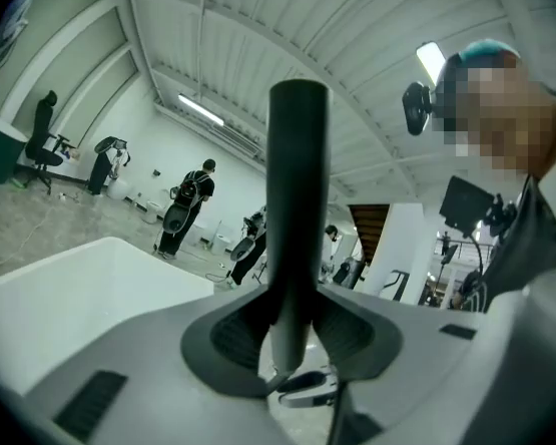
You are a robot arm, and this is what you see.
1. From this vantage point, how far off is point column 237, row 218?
About 3895 millimetres.
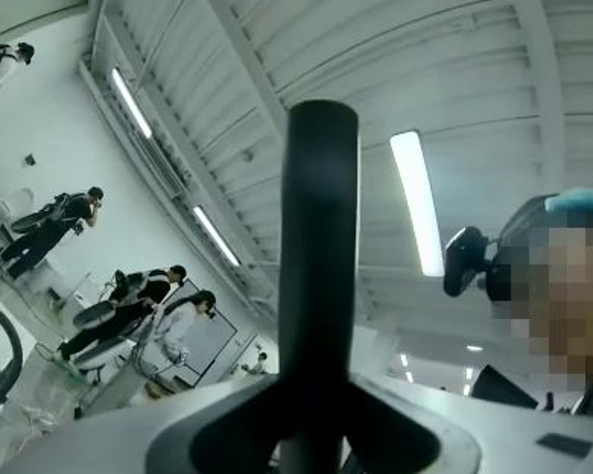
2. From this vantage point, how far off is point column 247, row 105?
About 2027 millimetres.
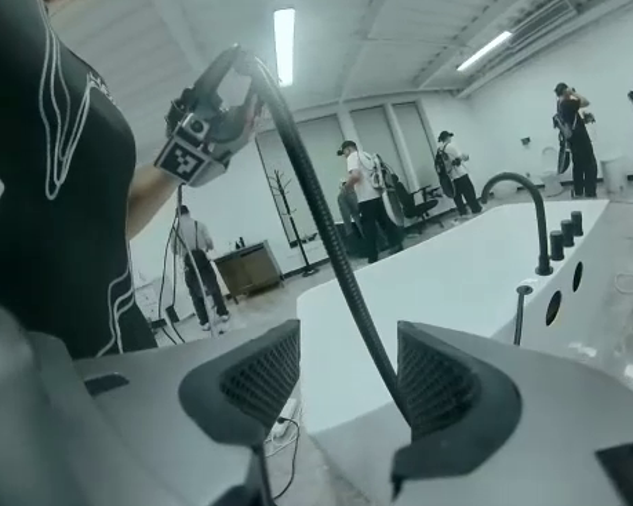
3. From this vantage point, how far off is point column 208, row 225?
About 3152 millimetres.
